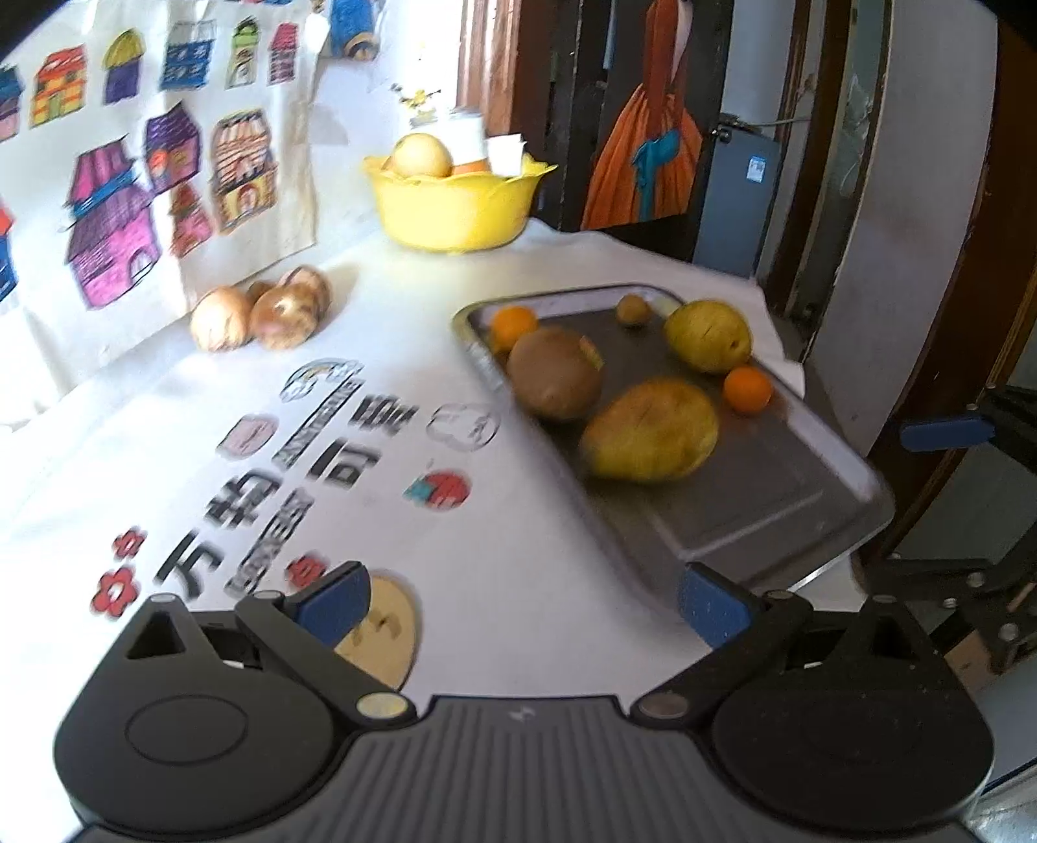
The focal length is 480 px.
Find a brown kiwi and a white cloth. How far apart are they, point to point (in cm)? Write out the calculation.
Brown kiwi: at (553, 375), depth ≈ 25.8 cm
White cloth: at (519, 493), depth ≈ 24.2 cm
Gap in the image plane ≈ 6.5 cm
Depth gap = 25.8 - 24.2 = 1.6 cm
Distance = √(gap in the image plane² + depth gap²) = √(6.5² + 1.6²) = 6.7 cm
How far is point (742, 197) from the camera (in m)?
1.550
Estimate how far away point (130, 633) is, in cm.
6.2
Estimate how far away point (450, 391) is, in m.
0.303
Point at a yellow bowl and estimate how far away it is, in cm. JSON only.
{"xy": [454, 208], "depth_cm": 43.7}
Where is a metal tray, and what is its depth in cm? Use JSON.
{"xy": [765, 513], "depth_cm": 23.8}
